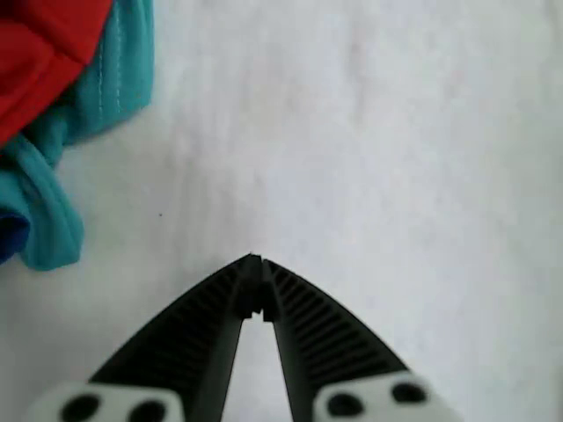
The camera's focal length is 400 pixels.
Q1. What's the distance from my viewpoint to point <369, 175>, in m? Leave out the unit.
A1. 0.136

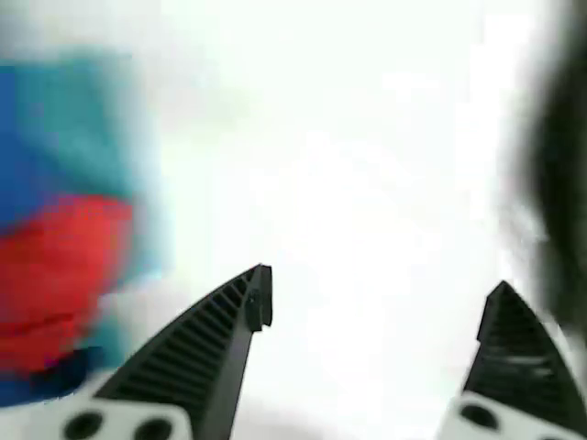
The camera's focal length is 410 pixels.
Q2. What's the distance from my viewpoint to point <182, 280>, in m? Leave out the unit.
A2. 0.226

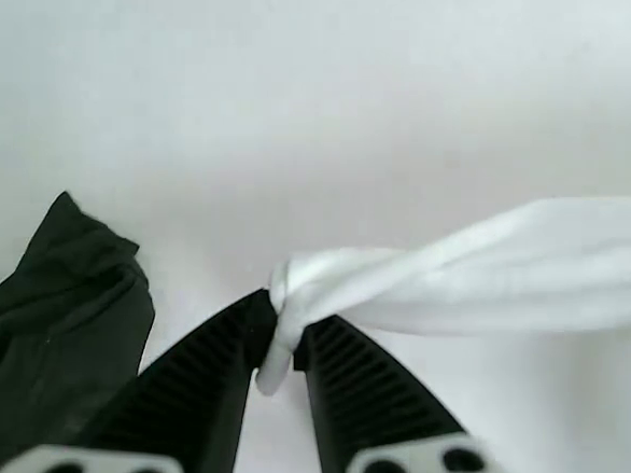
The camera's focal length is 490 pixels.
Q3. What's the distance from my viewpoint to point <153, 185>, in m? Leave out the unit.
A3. 0.266

